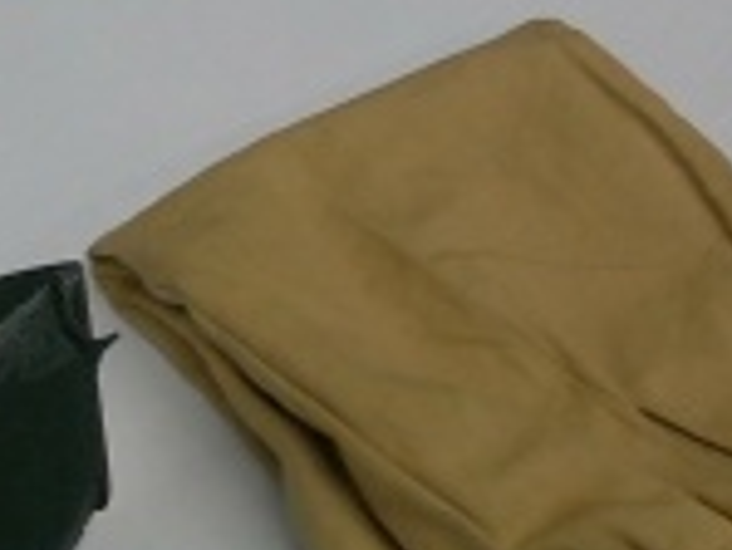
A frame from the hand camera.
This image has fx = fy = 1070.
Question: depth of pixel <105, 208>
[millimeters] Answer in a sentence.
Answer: The depth of pixel <105, 208> is 323 mm.

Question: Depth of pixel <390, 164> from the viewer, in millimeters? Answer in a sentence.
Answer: Measured from the camera, pixel <390, 164> is 315 mm away.

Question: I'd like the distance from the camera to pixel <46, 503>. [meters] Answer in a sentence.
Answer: The estimated depth of pixel <46, 503> from the camera is 0.083 m.

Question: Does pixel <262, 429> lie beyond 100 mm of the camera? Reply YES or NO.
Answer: YES.

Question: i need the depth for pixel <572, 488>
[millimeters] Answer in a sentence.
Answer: Pixel <572, 488> appears at a camera distance of 227 mm.

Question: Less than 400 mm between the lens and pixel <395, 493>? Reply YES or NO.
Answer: YES.

